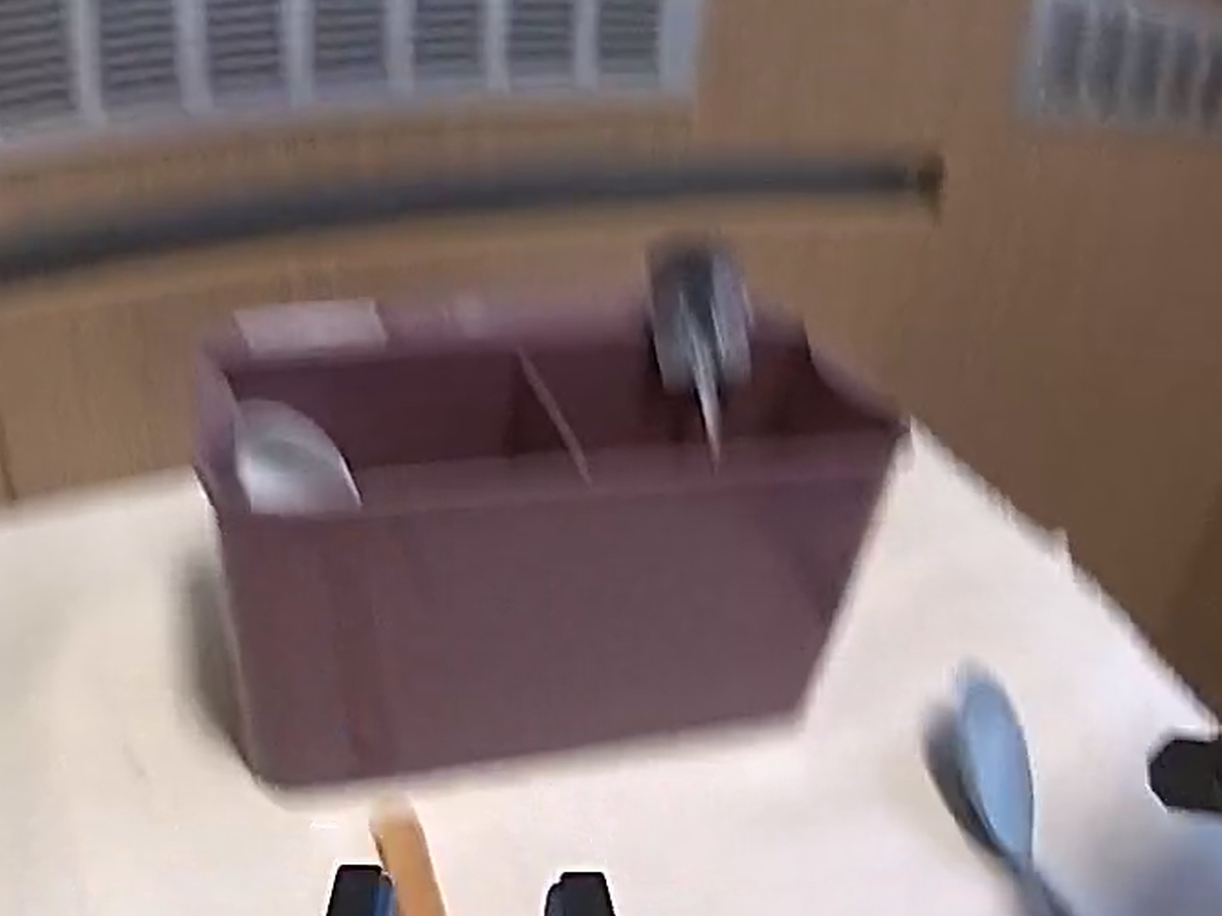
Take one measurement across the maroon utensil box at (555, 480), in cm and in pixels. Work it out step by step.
Real size ≈ 13.2 cm
Edge pixels: (529, 307), (596, 753)
Apparent size = √((596 − 529)² + (753 − 307)²) = 451 px
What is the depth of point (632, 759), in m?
0.335
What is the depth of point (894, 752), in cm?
33.7
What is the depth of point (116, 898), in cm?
28.6
